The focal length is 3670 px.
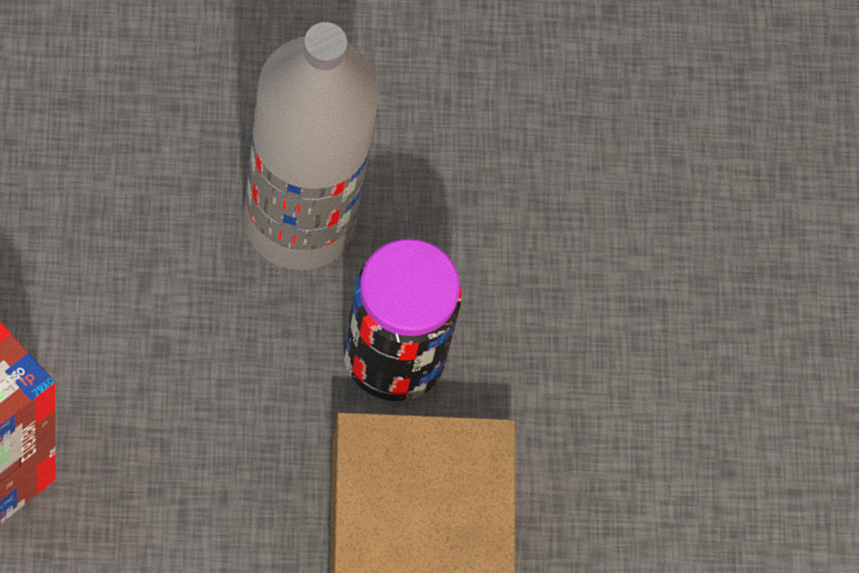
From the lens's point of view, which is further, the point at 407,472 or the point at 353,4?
the point at 353,4

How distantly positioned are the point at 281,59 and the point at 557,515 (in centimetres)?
42.5

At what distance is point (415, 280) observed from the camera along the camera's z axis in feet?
8.882

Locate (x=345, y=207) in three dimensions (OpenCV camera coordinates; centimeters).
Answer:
(-6.3, -6.0, 277.8)

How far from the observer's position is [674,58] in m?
2.962

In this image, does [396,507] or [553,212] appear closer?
[396,507]

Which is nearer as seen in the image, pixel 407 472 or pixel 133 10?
pixel 407 472

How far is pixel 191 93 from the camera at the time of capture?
2.910 meters

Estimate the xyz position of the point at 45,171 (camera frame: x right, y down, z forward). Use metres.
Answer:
(-0.301, -0.090, 2.873)

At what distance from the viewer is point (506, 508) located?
2.731 m

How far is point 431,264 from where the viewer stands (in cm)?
271.3

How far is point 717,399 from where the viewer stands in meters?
2.851

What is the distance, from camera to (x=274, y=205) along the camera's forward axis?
2.765m

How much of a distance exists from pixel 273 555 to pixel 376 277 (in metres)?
0.233

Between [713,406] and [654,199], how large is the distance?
0.587 ft

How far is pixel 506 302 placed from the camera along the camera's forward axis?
112.84 inches

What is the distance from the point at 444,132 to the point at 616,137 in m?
0.138
